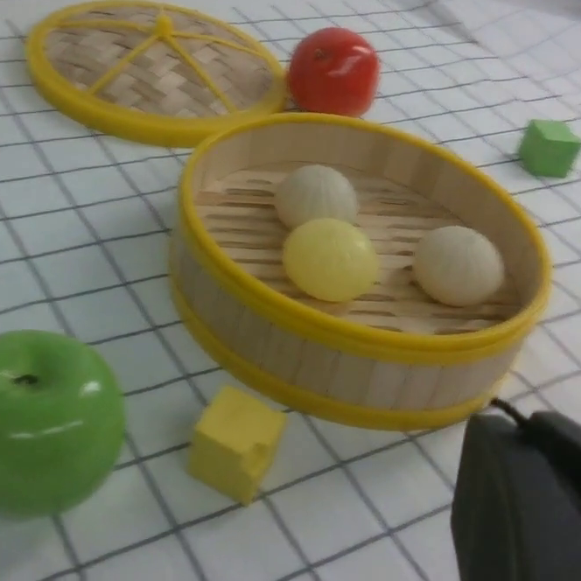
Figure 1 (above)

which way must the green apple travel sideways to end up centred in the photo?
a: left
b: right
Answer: b
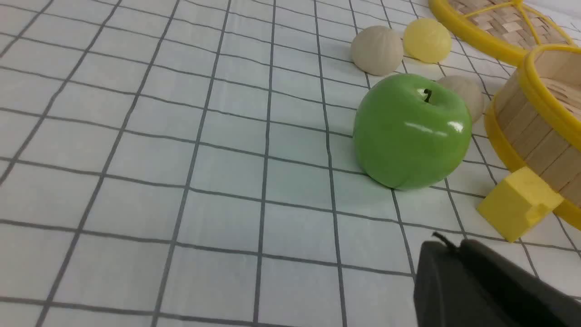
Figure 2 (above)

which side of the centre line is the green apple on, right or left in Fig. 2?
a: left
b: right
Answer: b
